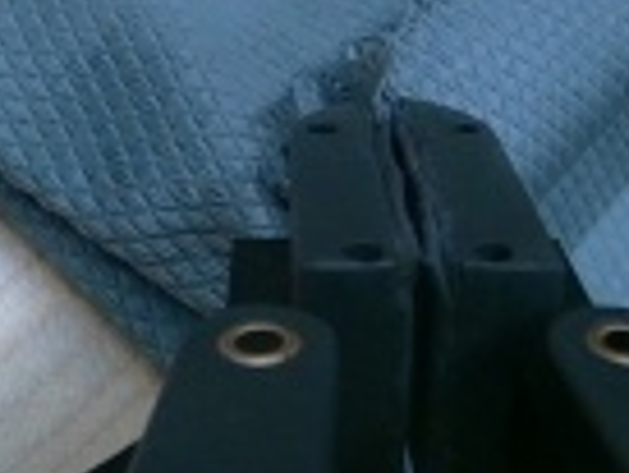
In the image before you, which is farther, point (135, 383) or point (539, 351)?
point (135, 383)

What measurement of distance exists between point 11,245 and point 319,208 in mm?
61

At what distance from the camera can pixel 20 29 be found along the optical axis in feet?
0.39

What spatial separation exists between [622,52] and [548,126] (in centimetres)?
2.0

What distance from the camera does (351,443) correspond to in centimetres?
7.8

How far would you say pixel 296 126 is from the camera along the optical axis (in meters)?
0.10

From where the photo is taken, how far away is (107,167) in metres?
0.11

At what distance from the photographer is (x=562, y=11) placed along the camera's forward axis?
128mm

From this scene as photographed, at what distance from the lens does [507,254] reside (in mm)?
80

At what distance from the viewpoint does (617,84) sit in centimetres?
13.0

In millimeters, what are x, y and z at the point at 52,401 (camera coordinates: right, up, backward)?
(-33, -20, -126)

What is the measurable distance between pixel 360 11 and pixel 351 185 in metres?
0.06

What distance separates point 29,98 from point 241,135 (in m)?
0.03

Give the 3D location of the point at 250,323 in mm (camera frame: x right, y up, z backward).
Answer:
(-5, -6, -75)

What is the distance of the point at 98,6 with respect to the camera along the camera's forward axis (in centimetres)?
12.2

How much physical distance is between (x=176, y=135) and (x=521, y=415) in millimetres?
53

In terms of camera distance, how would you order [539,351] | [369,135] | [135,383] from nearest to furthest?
[539,351]
[369,135]
[135,383]

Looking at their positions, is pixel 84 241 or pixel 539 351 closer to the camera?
pixel 539 351

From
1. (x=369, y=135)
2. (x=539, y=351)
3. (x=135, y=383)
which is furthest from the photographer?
(x=135, y=383)

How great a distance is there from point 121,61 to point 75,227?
21mm

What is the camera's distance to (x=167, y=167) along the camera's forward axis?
0.11m

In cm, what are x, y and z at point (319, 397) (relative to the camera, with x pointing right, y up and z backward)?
(0.0, -1.0, -6.7)
